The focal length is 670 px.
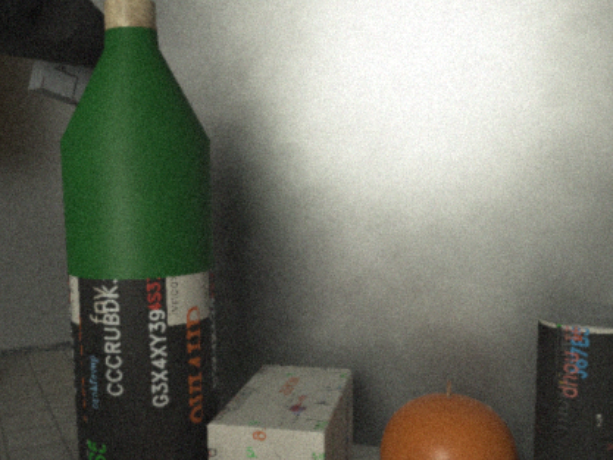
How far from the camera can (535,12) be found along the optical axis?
467 millimetres

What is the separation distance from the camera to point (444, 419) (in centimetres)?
38.4

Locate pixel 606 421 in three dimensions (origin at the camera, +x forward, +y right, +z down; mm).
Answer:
(351, 153, 98)

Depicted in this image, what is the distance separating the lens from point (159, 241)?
14.27 inches

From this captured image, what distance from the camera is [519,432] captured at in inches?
19.23

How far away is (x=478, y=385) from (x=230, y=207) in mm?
232

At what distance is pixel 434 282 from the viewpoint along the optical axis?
1.629ft

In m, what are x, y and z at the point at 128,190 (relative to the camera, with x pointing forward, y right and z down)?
(0.356, -0.096, -0.021)

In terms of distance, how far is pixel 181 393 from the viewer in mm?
374

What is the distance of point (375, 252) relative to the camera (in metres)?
0.506

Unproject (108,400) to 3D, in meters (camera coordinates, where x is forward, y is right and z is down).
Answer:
(0.366, -0.112, 0.096)

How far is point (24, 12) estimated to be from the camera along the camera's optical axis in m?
0.493

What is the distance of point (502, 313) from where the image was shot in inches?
19.13
